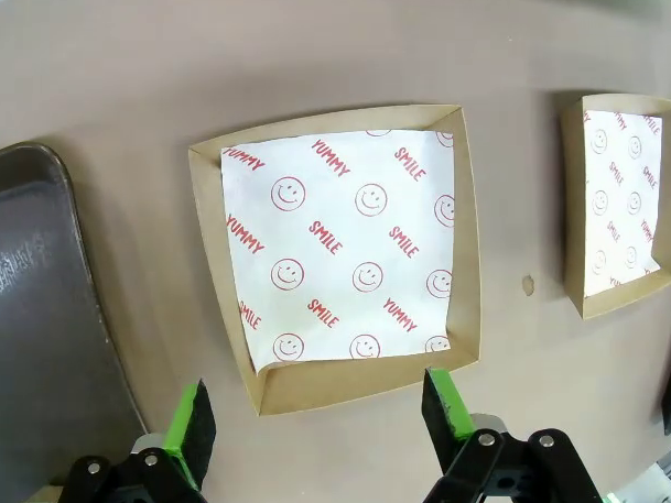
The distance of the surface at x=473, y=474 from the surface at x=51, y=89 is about 25.3 cm.
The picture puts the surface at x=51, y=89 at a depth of 16.9 cm.
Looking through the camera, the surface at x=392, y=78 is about 20.5 cm away.
